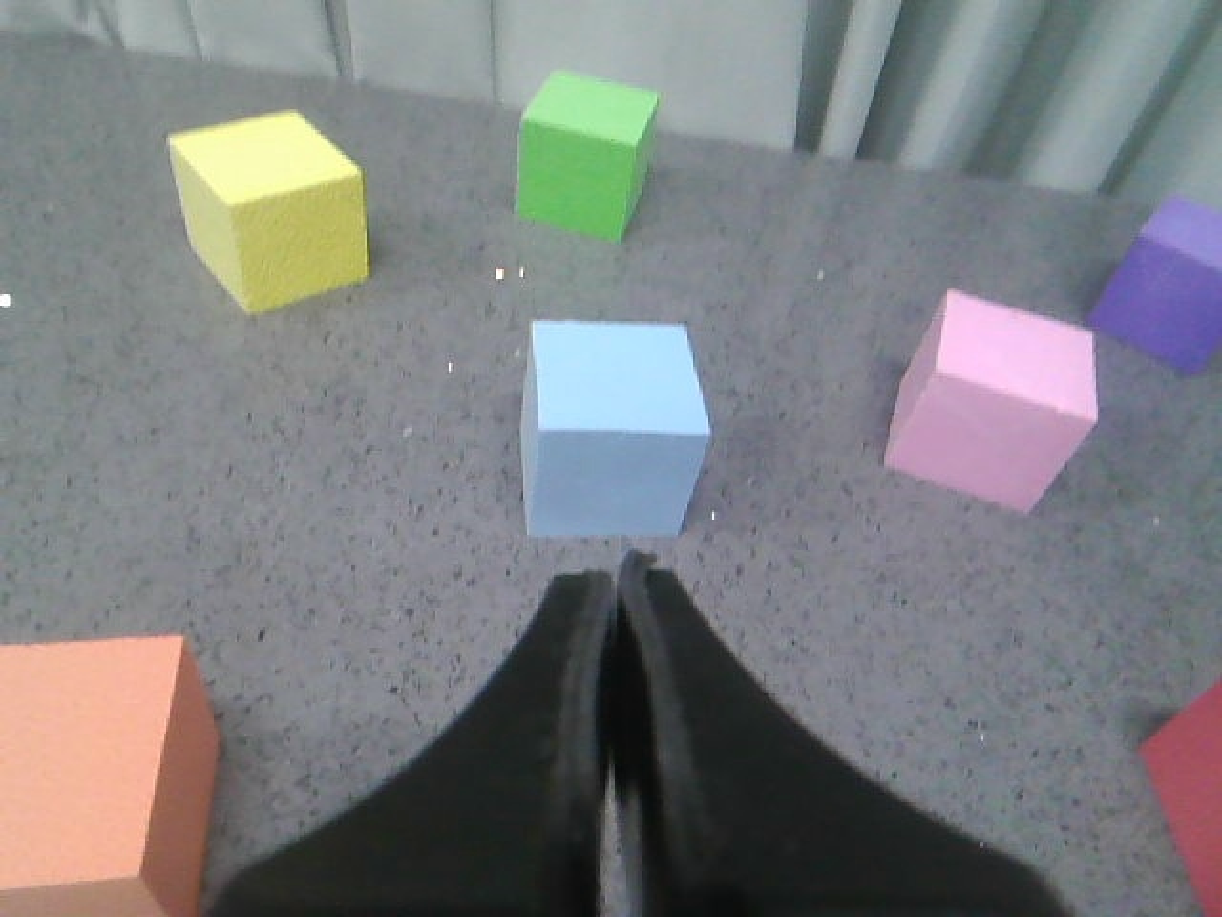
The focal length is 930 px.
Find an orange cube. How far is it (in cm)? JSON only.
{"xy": [96, 765], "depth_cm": 21.7}
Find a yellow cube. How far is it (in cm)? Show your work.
Position in the image: (268, 209)
Endpoints: (254, 118), (298, 300)
Size in pixels = √((298 − 254)² + (300 − 118)²) = 187 px
True size ≈ 8.3 cm
Distance = focal length × true size / size in pixels = 930 × 8.3 / 187 = 41.3 cm
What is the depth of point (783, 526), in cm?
37.7
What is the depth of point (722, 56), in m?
0.57
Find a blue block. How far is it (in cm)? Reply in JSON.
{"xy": [611, 426], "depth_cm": 31.7}
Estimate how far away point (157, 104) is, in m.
0.54
